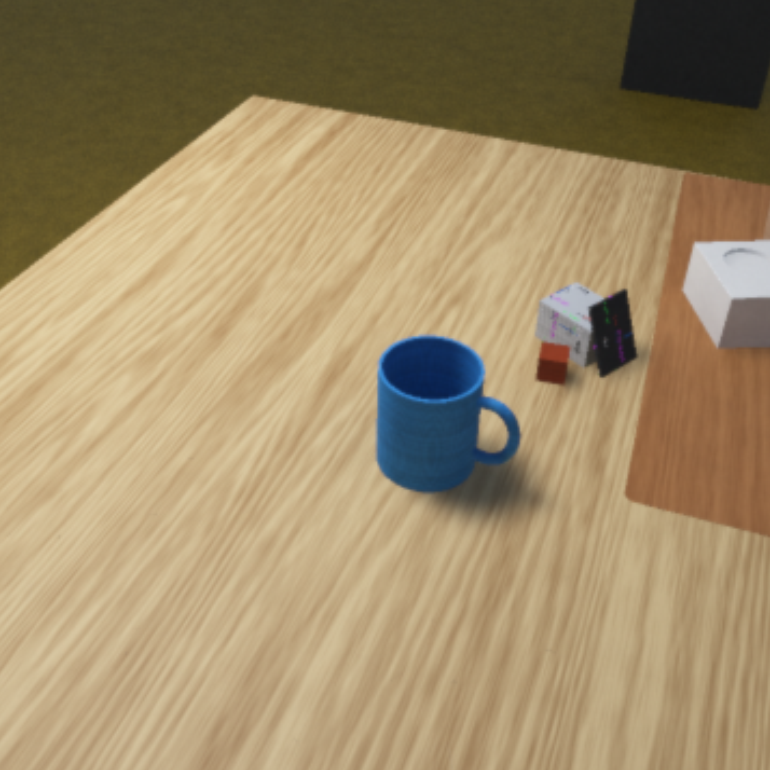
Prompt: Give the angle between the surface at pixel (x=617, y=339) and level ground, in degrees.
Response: 68

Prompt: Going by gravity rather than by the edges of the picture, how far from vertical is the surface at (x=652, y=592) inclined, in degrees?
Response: 90

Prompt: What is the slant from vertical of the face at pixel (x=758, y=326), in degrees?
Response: 0

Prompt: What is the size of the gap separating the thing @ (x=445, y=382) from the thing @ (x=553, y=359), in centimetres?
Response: 10.6

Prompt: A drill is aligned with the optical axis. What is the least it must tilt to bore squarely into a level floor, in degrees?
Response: 50

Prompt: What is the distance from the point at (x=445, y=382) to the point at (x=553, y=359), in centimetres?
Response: 12.6

